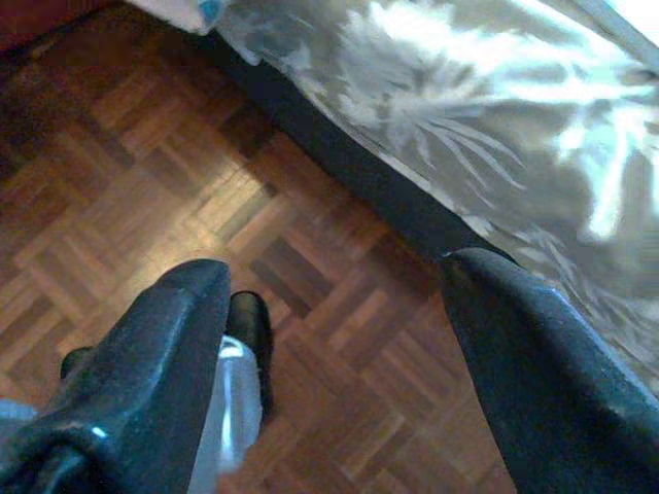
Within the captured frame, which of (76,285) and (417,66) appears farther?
(76,285)

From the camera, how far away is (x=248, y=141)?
0.694 meters

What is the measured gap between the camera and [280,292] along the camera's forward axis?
0.682m

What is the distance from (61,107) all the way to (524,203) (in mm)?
736

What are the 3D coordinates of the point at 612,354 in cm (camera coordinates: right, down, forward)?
(4.2, 1.6, 6.1)

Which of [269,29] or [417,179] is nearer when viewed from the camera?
[269,29]

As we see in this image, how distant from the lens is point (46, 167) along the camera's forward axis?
2.271ft

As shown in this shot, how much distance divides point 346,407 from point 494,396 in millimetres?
634

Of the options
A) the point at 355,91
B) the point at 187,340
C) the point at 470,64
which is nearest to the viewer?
the point at 187,340

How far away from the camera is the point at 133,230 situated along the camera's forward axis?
68.1 centimetres

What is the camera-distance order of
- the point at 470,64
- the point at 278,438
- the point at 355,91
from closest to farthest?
the point at 470,64
the point at 355,91
the point at 278,438

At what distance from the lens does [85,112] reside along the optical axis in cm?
69.6

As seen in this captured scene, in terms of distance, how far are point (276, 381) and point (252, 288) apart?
15.4 cm

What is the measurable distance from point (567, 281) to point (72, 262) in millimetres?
714

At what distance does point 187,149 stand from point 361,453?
57.4 centimetres

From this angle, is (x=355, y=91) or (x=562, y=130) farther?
(x=355, y=91)

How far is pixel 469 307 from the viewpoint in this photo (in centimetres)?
8.9

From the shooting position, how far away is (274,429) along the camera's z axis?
2.167 feet

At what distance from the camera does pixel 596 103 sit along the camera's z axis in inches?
11.29

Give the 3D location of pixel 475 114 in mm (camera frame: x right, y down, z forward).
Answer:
(114, -103, 320)

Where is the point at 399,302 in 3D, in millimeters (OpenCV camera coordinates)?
(117, 91, 686)

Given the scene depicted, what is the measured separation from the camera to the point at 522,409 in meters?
0.069

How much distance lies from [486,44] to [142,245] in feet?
1.923
